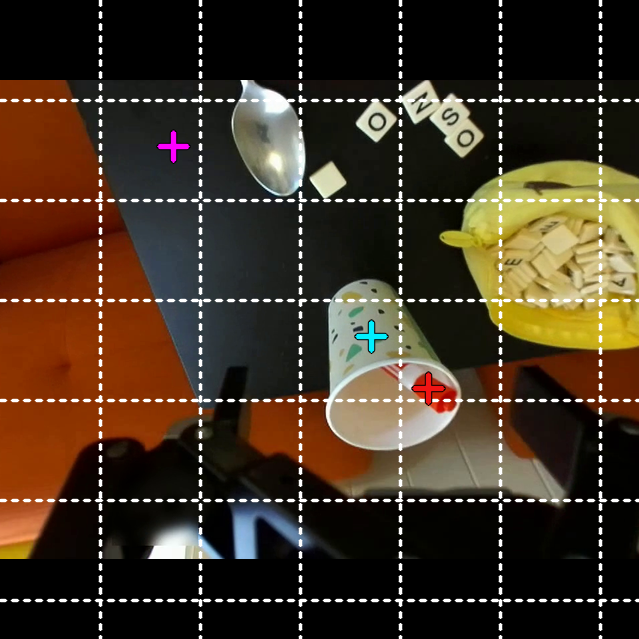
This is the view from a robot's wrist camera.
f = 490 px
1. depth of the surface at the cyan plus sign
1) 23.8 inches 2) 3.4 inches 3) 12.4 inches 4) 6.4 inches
3) 12.4 inches
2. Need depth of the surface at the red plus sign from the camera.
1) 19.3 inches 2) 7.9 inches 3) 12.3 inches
3) 12.3 inches
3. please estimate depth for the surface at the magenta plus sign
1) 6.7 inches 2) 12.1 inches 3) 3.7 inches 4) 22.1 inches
2) 12.1 inches
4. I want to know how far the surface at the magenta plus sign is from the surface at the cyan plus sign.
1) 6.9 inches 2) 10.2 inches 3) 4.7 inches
1) 6.9 inches
